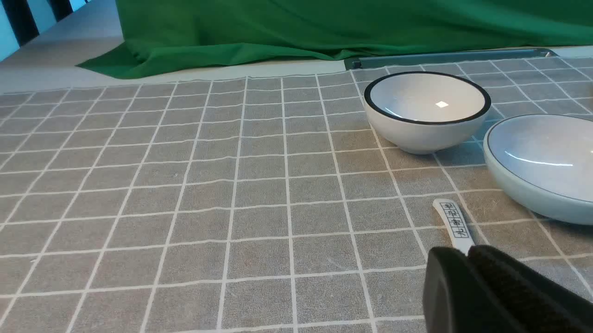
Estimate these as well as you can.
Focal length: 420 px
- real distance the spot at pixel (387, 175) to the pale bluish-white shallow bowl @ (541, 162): 143 mm.
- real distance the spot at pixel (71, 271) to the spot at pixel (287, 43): 431 mm.
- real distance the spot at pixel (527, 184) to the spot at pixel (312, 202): 166 mm.
